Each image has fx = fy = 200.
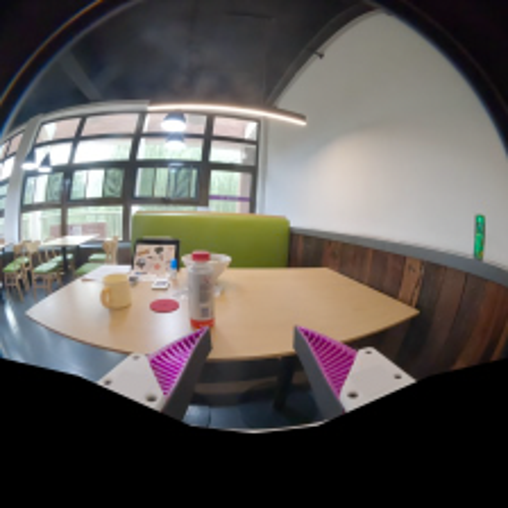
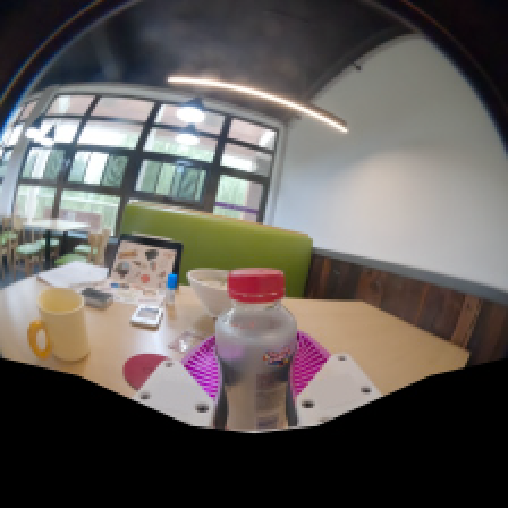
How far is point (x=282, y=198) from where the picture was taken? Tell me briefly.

110.1 in.

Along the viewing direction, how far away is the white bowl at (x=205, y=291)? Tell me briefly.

Somewhere near 15.6 in.

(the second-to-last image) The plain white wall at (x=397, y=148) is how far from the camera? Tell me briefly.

I'd estimate 30.7 in.

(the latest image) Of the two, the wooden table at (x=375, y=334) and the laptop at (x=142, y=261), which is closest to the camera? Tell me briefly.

That's the wooden table.

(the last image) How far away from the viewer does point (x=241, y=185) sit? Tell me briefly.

The depth is 122.2 in.

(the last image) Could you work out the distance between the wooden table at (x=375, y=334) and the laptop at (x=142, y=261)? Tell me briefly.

About 30.0 in, straight-line.

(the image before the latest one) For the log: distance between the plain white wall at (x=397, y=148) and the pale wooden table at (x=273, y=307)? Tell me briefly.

That's roughly 43.2 in.

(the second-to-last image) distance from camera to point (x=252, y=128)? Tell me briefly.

Approximately 126.6 in.

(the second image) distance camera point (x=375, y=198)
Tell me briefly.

Somewhere near 46.2 in.

